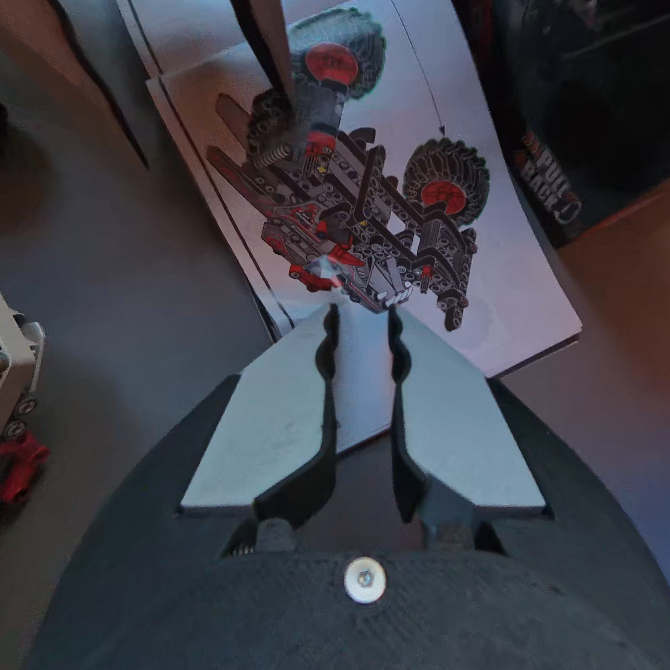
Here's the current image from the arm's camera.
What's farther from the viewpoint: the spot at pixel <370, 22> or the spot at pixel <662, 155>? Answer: The spot at pixel <370, 22> sits farther back.
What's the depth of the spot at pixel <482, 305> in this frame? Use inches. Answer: 6.0 inches.
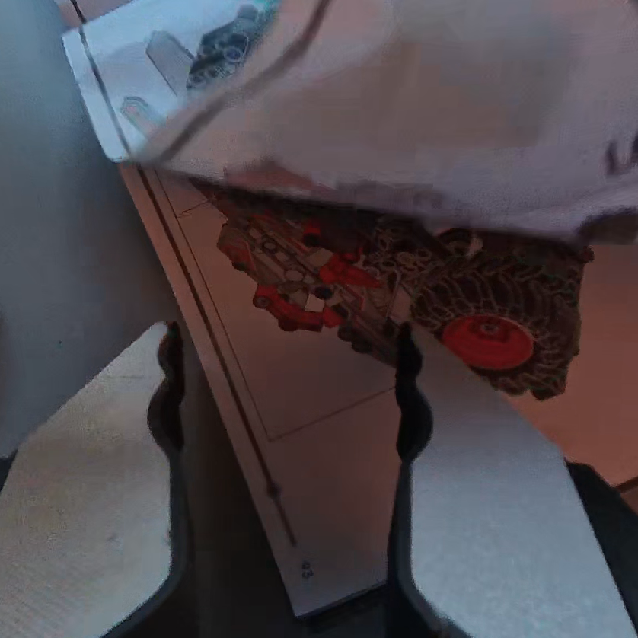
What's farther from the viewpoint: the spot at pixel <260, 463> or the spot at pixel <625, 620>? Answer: The spot at pixel <260, 463> sits farther back.
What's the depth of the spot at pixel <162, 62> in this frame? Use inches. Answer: 7.2 inches.
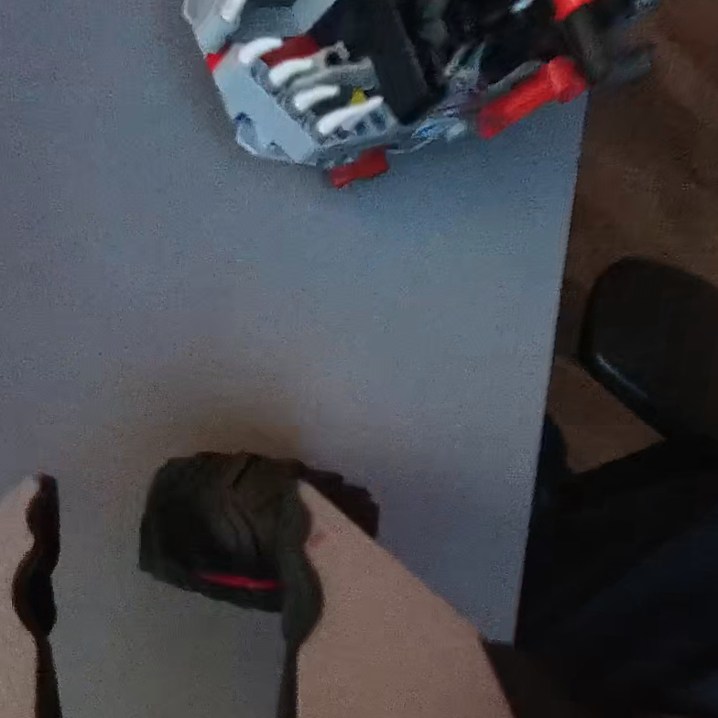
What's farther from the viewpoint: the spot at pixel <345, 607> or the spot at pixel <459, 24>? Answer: The spot at pixel <459, 24> sits farther back.
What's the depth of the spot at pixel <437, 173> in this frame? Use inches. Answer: 11.5 inches.
